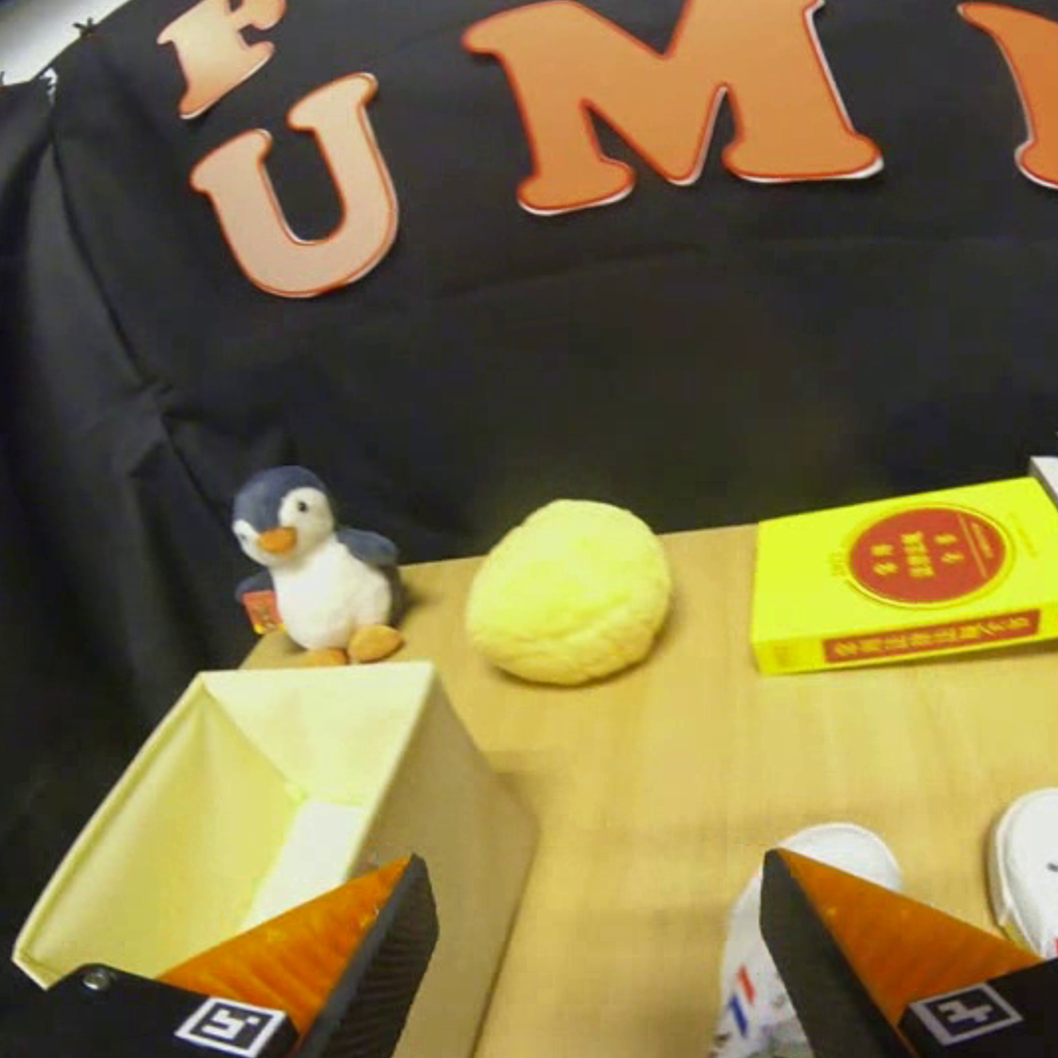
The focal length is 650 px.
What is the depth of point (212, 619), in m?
0.998
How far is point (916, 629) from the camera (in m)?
0.421
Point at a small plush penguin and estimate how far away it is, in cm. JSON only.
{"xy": [335, 563], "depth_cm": 59.9}
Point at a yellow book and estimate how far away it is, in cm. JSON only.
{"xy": [934, 573], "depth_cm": 44.8}
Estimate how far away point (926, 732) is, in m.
0.397
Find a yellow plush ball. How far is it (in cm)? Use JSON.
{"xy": [573, 589], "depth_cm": 47.5}
